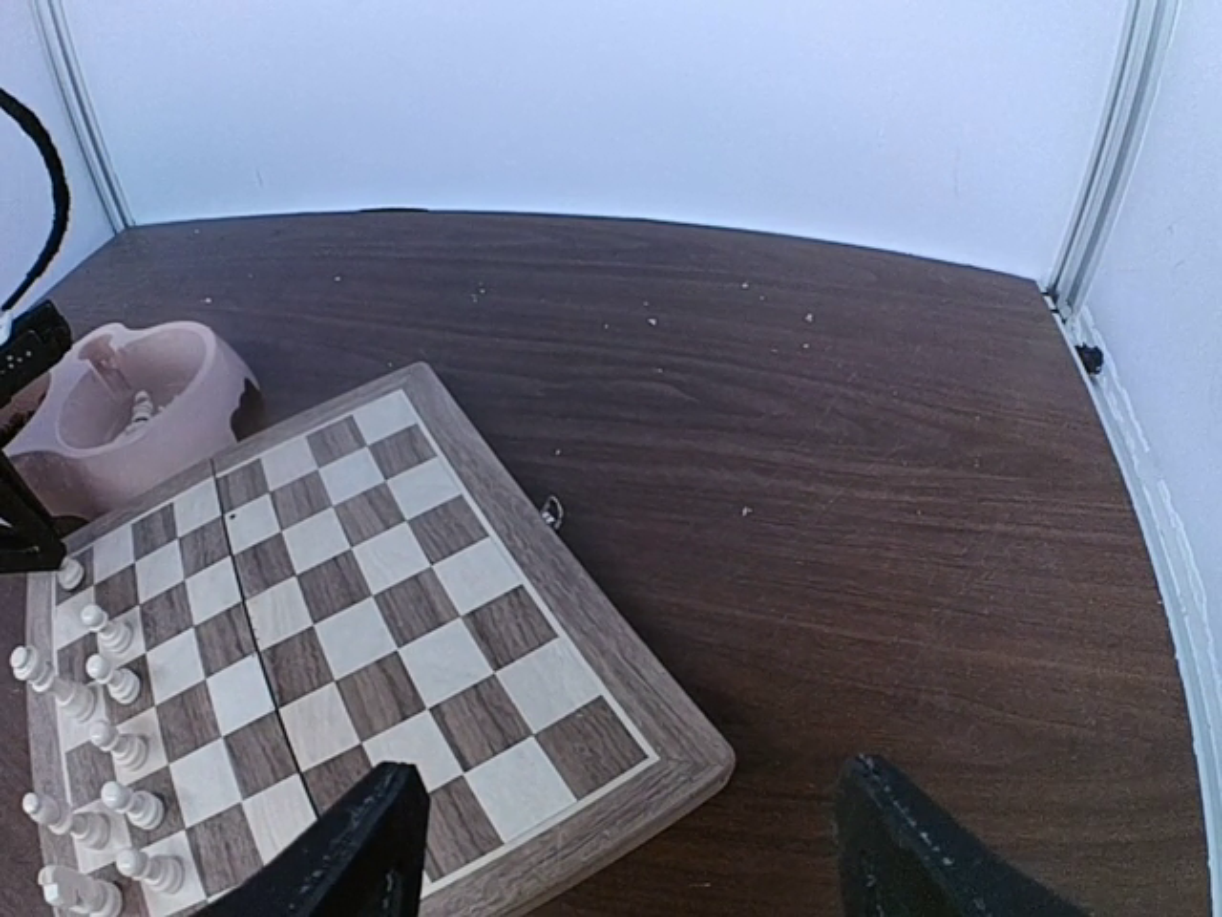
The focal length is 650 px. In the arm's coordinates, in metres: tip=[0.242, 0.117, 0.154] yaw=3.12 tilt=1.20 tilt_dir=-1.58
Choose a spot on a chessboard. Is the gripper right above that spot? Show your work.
Chessboard: pixel (346, 597)
Spot straight below the gripper: (643, 897)
Gap right in the image ≈ -0.127 m
Gap up in the image ≈ 0.116 m
Image right, in the arm's axes = (cos(yaw), sin(yaw)) = (cos(3.12), sin(3.12)) = (-1.000, 0.022)
Image up, in the arm's axes = (-sin(yaw), cos(yaw)) = (-0.022, -1.000)
Move = gap right × image right + gap up × image up = -0.127 × (-1.000, 0.022) + 0.116 × (-0.022, -1.000) = (0.124, -0.119) m
New position = tip + move = (0.242, 0.117) + (0.124, -0.119) = (0.366, -0.002) m
Length of the move = √(0.124² + (-0.119)²) = 0.172 m
Lined up (within 0.02 m)? 0.172 ≥ 0.02, so no
